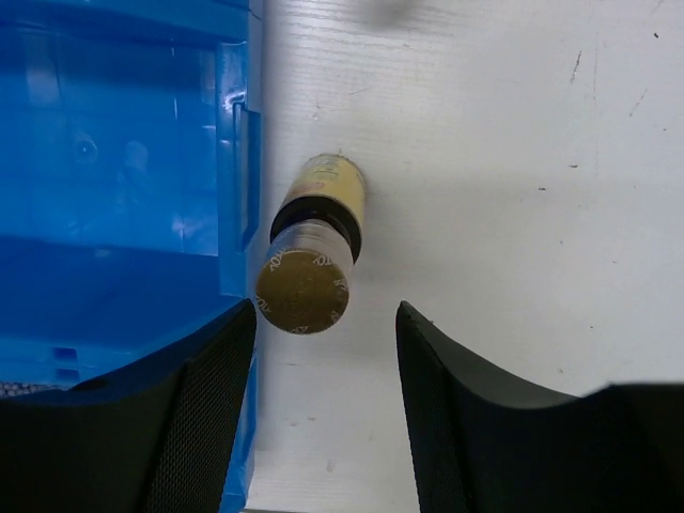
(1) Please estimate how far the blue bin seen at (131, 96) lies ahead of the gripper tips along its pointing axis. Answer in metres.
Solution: Close to 0.147 metres.
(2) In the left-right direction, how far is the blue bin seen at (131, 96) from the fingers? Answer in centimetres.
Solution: Best guess: 11.8 centimetres left.
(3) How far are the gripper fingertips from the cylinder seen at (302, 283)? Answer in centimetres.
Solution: roughly 2.4 centimetres
